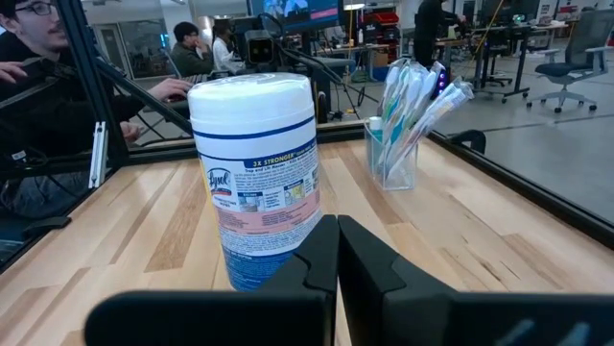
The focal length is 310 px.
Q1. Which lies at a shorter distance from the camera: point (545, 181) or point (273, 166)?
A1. point (273, 166)

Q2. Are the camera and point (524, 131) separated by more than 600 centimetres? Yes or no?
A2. No.

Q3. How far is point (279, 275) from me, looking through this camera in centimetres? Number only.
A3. 6

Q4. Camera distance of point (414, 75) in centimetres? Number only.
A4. 44

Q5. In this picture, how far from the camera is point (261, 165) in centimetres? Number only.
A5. 25

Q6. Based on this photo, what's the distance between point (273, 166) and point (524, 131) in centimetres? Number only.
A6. 385

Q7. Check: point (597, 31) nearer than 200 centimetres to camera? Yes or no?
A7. No.

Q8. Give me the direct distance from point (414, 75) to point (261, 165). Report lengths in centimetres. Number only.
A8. 30

